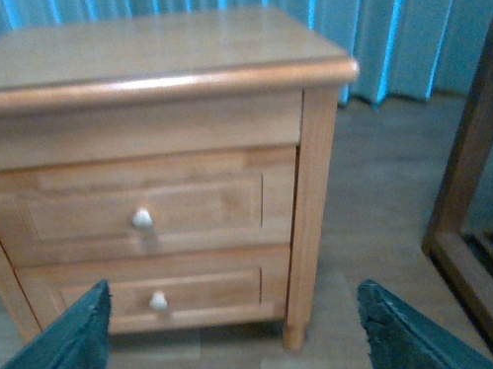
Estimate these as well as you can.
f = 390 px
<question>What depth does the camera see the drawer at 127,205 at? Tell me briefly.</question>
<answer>About 47.4 cm.</answer>
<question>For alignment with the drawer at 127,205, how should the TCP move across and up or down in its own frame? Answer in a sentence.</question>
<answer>It's 9.2 cm to the left and 17.2 cm down in the gripper's frame.</answer>
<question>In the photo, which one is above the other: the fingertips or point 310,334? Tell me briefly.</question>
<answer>The fingertips appear above point 310,334 in the photo.</answer>
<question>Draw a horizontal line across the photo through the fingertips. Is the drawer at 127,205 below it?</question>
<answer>No.</answer>
